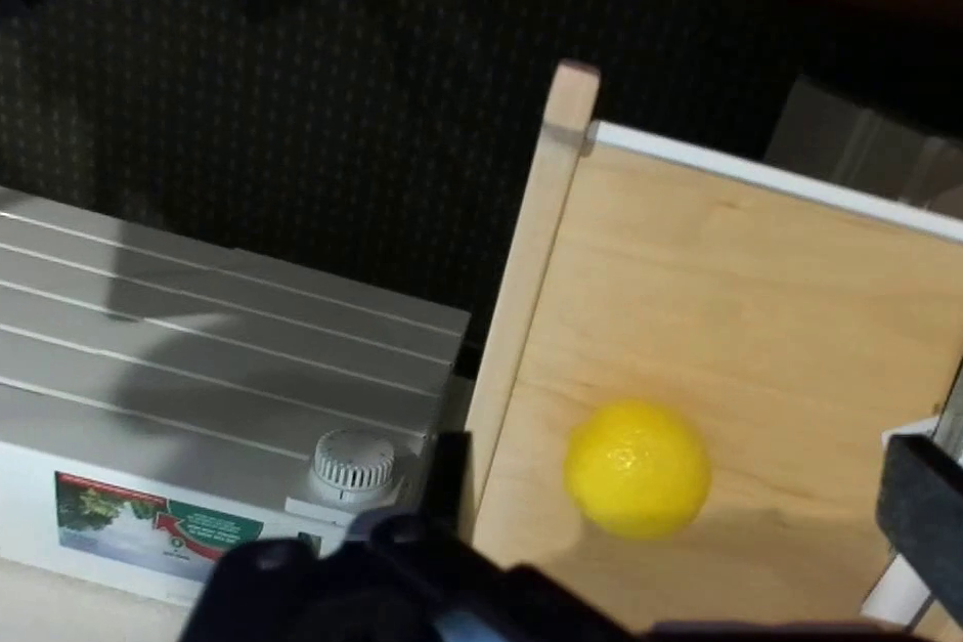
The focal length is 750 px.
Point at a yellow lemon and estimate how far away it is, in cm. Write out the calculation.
Pixel: (639, 462)
Endpoints: (565, 469), (709, 469)
Size in the image = 709 − 565 = 144 px
Actual size ≈ 7.1 cm
Distance from the camera = focal length × actual size ÷ size in the image = 750 × 7.1 ÷ 144 = 37.0 cm
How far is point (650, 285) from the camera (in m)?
0.36
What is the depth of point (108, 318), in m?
0.75
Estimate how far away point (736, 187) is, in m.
0.34
